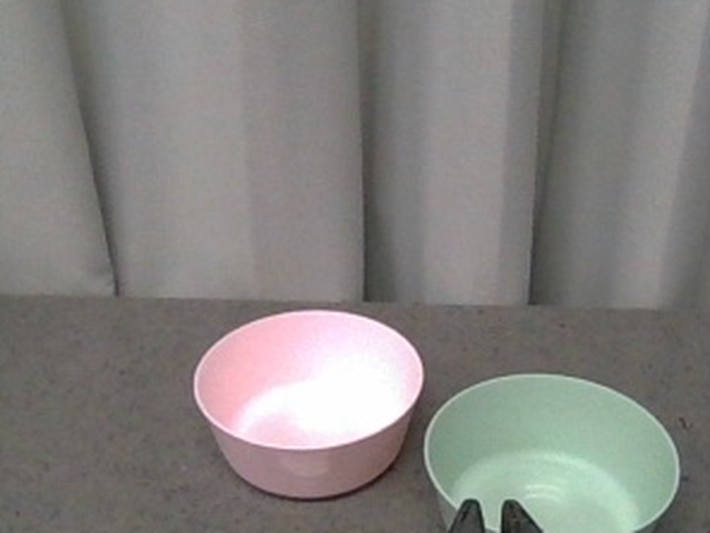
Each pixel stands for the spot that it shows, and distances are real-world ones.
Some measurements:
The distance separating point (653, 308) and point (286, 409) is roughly 27.1 cm.
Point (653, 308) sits 64.9 cm from the camera.
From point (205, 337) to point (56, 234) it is 12.1 cm.
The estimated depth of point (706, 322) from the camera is 62.2 cm.
